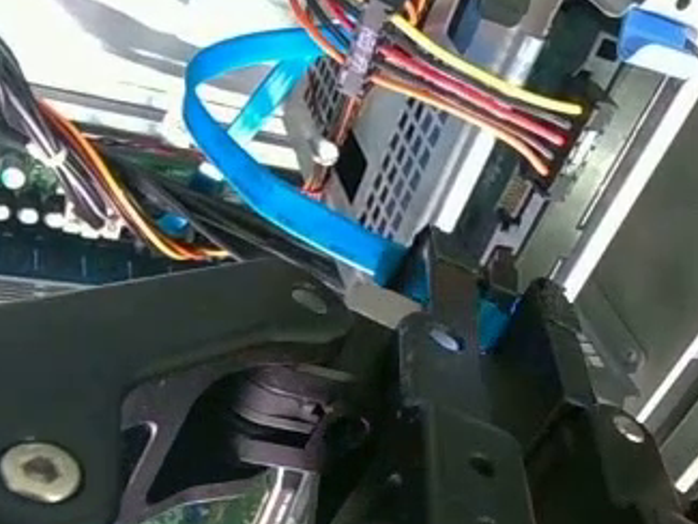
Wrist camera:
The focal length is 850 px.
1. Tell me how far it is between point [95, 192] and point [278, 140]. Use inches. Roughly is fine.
The actual distance between point [95, 192] and point [278, 140] is close to 3 inches.
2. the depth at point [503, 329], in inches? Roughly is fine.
Point [503, 329] has a depth from the camera of 6 inches.
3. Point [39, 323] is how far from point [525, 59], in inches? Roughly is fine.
The estimated distance from point [39, 323] to point [525, 59] is 5 inches.
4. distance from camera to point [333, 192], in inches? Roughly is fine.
The camera sees point [333, 192] at a depth of 11 inches.
